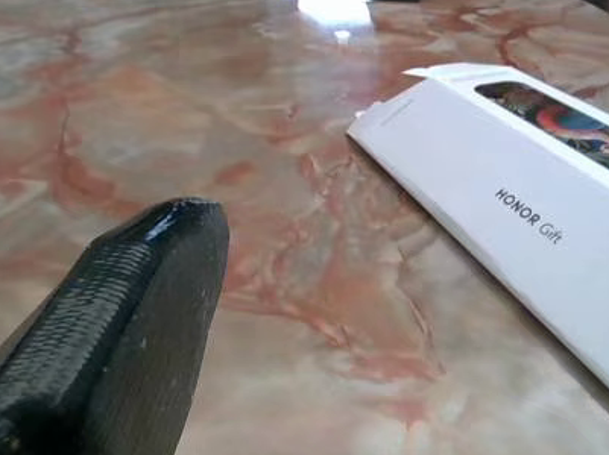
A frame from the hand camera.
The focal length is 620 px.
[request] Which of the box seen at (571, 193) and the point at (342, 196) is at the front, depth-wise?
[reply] I'd say the box seen at (571, 193).
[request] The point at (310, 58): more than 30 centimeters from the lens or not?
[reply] yes
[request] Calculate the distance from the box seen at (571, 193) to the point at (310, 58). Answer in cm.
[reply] Just about 30.2 centimeters.
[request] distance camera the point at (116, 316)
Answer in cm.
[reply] Maybe 6.7 centimeters.
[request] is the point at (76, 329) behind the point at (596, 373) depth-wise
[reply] no
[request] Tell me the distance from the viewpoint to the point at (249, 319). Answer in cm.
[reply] Depth: 23.1 centimeters.
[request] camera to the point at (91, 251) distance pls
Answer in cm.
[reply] Estimated at 7.7 centimeters.
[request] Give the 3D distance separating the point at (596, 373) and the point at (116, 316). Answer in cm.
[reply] Close to 17.0 centimeters.
